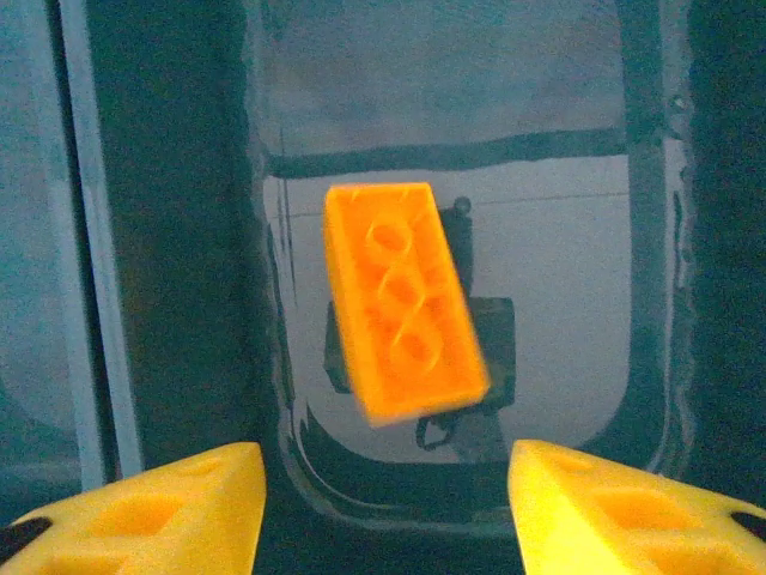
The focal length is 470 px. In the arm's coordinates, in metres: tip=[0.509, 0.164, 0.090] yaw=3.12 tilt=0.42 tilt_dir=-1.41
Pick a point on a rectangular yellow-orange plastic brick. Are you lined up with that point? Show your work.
Rectangular yellow-orange plastic brick: at (405, 301)
Spot straight below the gripper: (391, 429)
Gap right in the picture ≈ 0.003 m
Gap up in the picture ≈ 0.031 m
Picture right, in the arm's axes = (cos(yaw), sin(yaw)) = (cos(3.12), sin(3.12)) = (-1.000, 0.022)
Picture up, in the arm's axes = (-sin(yaw), cos(yaw)) = (-0.022, -1.000)
Move = gap right * picture right + gap up * picture up = 0.003 * (-1.000, 0.022) + 0.031 * (-0.022, -1.000) = (-0.004, -0.031) m
New position = tip + move = (0.509, 0.164) + (-0.004, -0.031) = (0.505, 0.133) m
Length of the move = sqrt((-0.004)^2 + (-0.031)^2) = 0.031 m
Lined up (within 0.02 m)? 0.031 >= 0.02, so no
